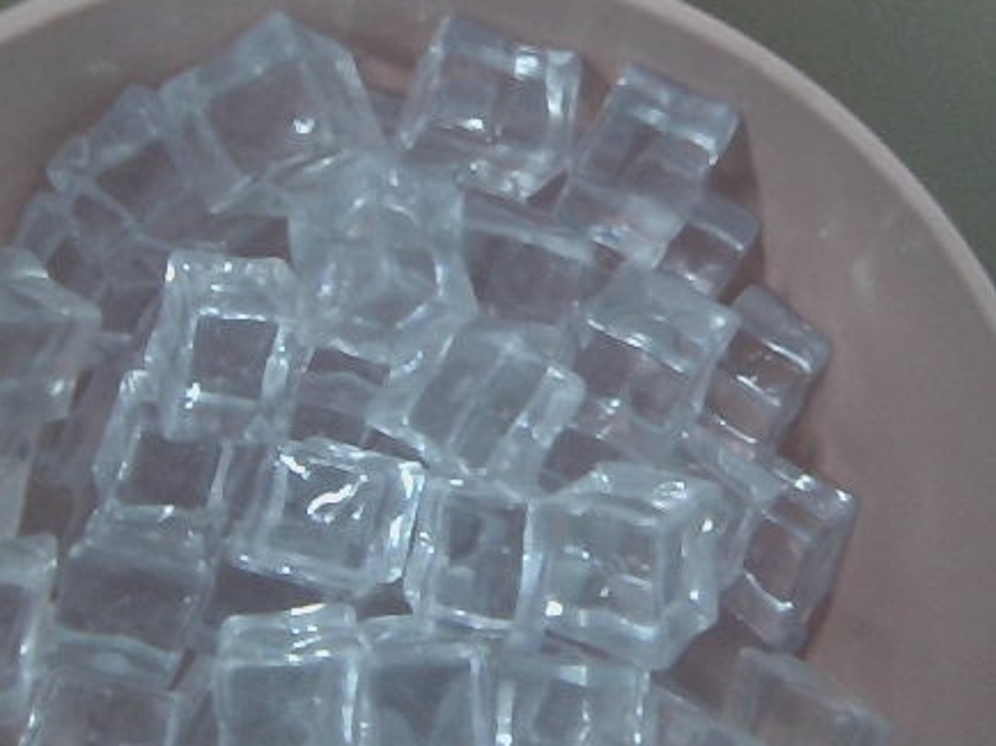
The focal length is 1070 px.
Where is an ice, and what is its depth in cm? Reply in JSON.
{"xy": [492, 97], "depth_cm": 16.7}
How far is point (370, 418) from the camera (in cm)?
17.0
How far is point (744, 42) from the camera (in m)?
0.151
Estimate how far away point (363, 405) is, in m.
0.170
